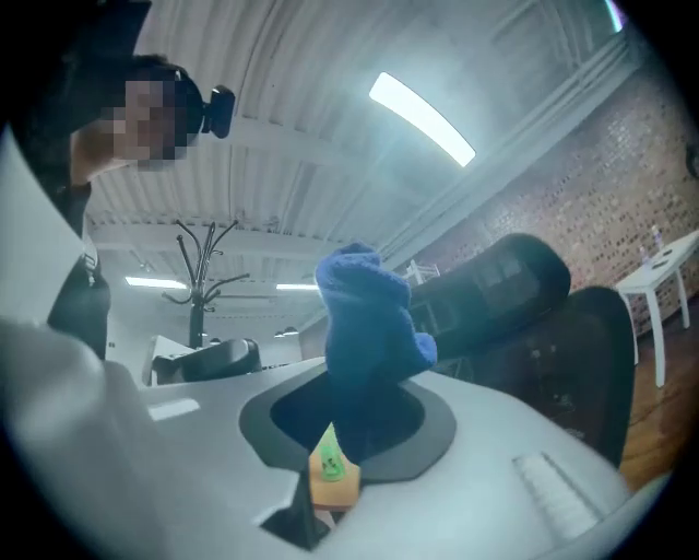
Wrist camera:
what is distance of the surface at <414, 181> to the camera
About 205.2 centimeters.

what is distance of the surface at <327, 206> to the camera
About 224.7 centimeters.

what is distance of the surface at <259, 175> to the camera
About 155.7 centimeters.

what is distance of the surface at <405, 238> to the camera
About 267.0 centimeters.

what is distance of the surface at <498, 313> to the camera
About 23.6 centimeters.

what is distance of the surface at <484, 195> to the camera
About 172.5 centimeters.

